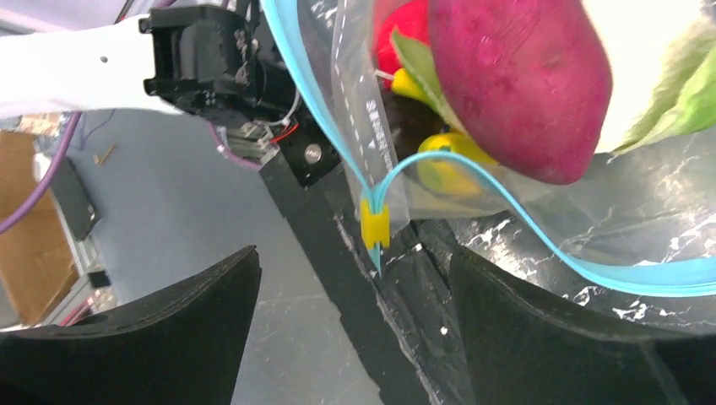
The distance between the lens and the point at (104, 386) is 0.059 meters.
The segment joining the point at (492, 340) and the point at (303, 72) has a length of 0.091 meters.
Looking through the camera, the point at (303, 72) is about 0.099 meters away.
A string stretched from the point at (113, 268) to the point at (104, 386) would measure 0.644 meters.
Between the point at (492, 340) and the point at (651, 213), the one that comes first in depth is the point at (492, 340).
